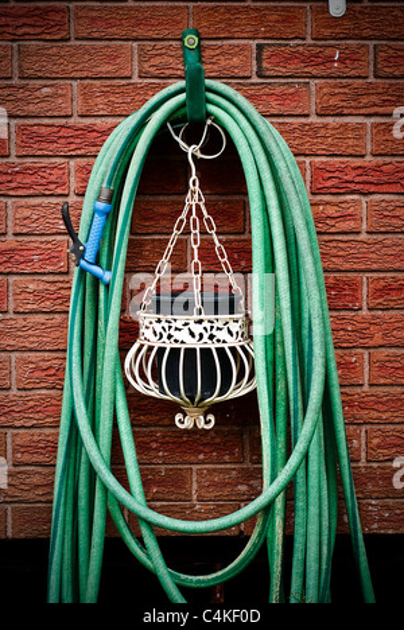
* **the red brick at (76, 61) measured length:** 21 cm.
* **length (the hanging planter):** 53 cm.
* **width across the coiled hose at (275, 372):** 47 cm.
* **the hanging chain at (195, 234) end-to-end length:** 36 cm.
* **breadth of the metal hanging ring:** 10 cm.
